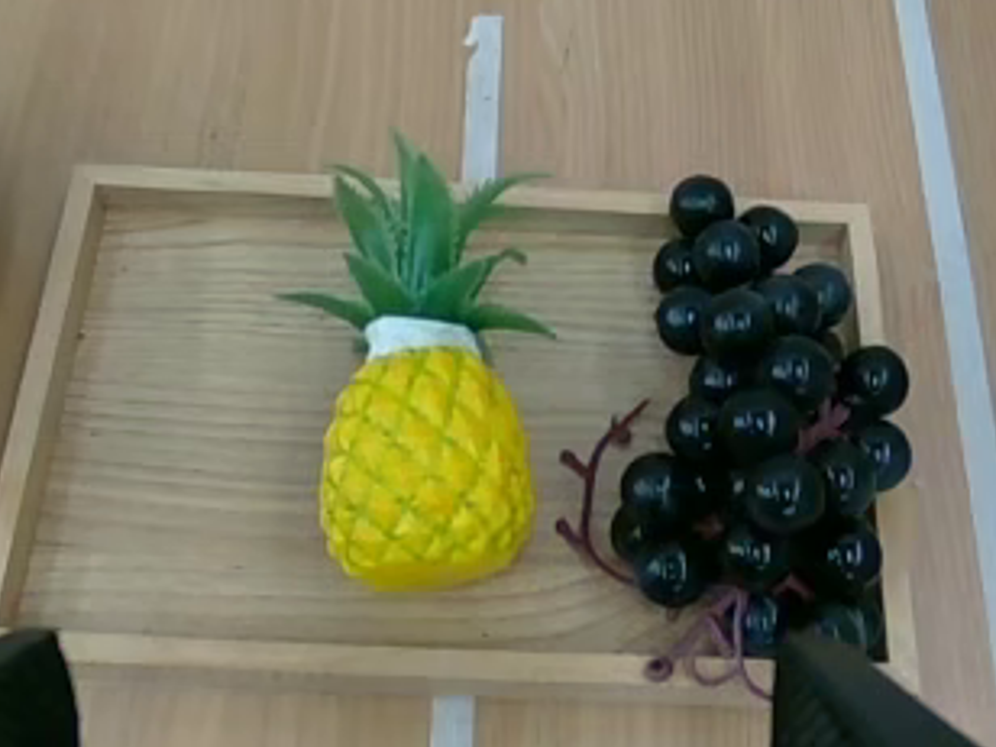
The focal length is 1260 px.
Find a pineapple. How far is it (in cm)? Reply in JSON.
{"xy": [422, 486], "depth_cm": 31.8}
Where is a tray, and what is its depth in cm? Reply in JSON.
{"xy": [150, 535], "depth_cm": 36.8}
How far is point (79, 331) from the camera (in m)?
0.394
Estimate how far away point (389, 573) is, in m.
0.327
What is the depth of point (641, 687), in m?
0.345
